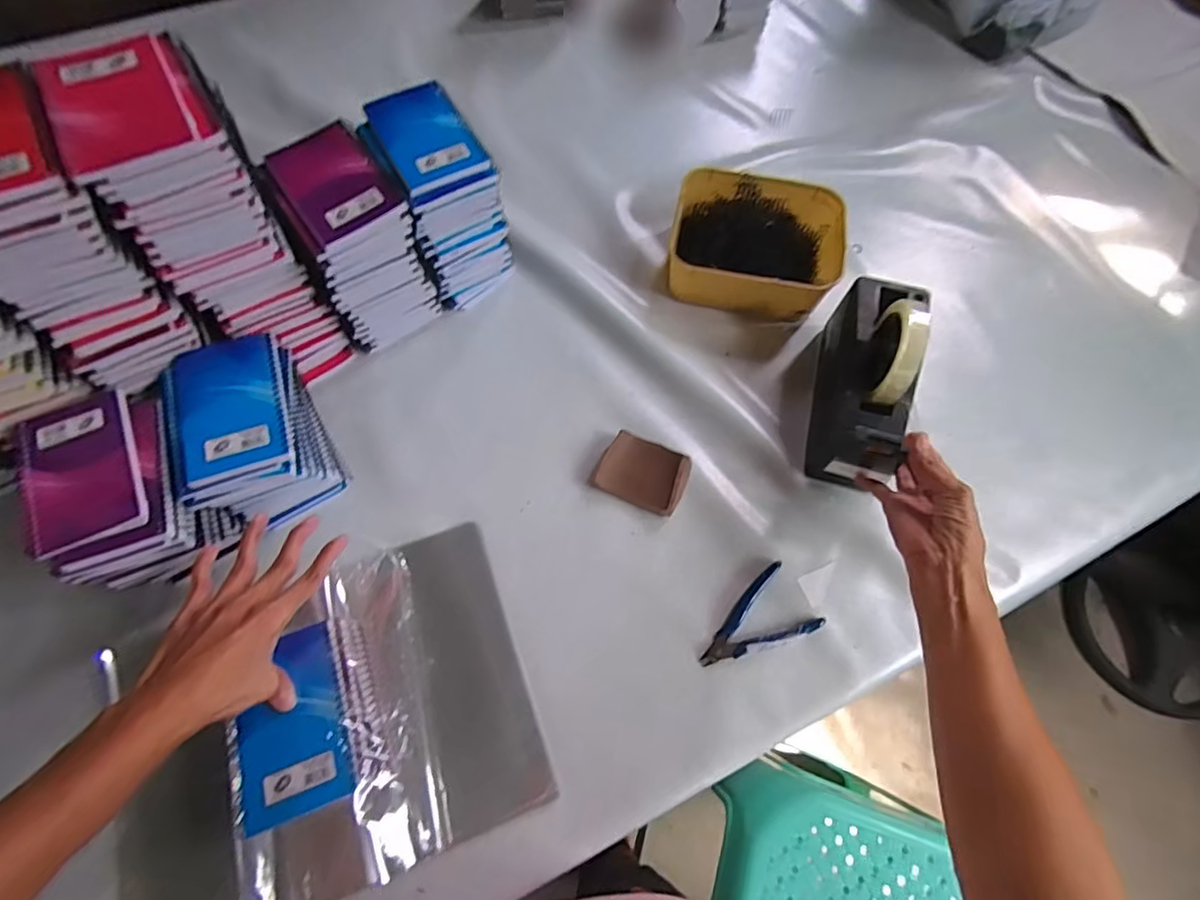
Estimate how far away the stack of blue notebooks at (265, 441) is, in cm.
51.7
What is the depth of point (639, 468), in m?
0.549
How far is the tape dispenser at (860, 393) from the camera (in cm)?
56.3
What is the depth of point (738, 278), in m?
0.630
